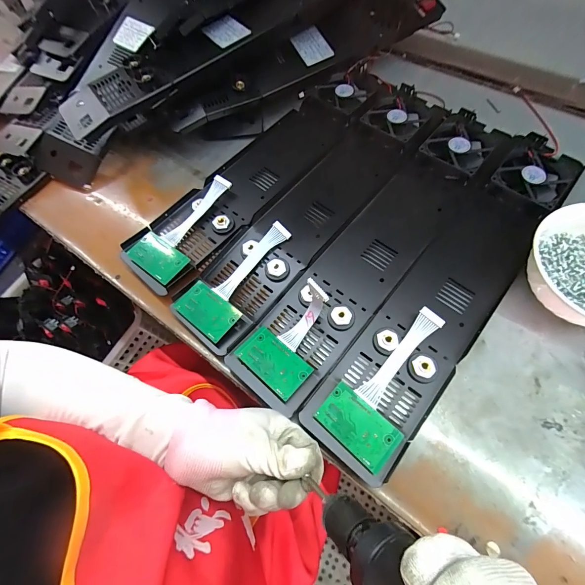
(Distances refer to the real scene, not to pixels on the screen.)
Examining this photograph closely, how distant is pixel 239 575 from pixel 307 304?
0.841 feet

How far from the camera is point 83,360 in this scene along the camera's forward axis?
1.023 feet

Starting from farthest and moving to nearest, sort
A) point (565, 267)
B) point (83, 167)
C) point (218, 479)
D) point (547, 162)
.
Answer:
point (83, 167), point (547, 162), point (565, 267), point (218, 479)

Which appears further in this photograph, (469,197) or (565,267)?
(469,197)

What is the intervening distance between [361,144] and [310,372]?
1.096 feet

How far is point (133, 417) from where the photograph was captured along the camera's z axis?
0.263 metres

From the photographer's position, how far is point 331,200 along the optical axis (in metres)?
0.416

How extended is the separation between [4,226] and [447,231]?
1426mm

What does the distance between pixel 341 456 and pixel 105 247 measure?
1.310 feet

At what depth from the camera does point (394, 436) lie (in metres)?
0.286

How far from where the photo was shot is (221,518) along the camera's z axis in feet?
0.930

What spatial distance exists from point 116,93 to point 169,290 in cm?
30.1

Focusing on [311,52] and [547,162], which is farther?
[311,52]

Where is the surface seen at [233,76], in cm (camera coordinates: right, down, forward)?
(-8.7, -31.8, 45.1)

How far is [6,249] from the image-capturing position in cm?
113.9

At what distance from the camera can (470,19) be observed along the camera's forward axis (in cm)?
54.5

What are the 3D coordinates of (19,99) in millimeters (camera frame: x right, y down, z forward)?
(-480, -339, 539)

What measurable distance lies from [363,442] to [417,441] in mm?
61

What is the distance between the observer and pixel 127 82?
1.427 ft

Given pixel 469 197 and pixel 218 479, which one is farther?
pixel 469 197

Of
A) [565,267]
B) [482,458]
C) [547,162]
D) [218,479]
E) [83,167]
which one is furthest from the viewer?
[83,167]

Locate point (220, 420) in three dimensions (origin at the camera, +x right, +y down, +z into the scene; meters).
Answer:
(-0.062, 0.110, 0.263)

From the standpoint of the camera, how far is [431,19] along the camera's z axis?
0.522 meters
